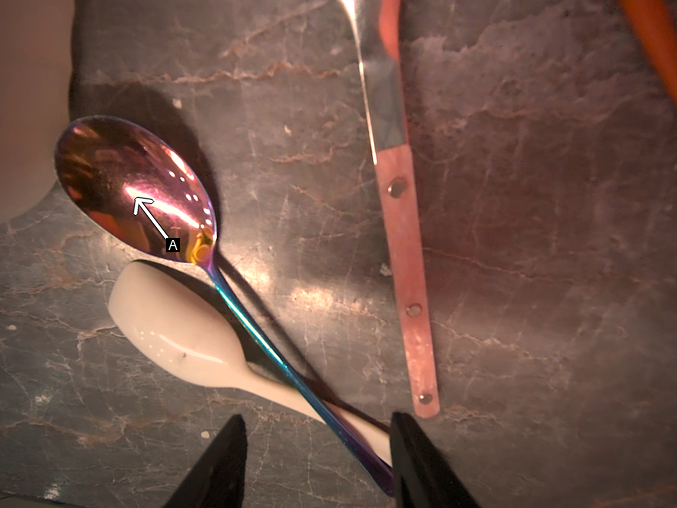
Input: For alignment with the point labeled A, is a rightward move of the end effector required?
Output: no
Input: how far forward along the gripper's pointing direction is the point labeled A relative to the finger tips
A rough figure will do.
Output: About 44 mm along the axis.
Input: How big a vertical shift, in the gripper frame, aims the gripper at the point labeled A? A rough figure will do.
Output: Around 59 mm up, I think.
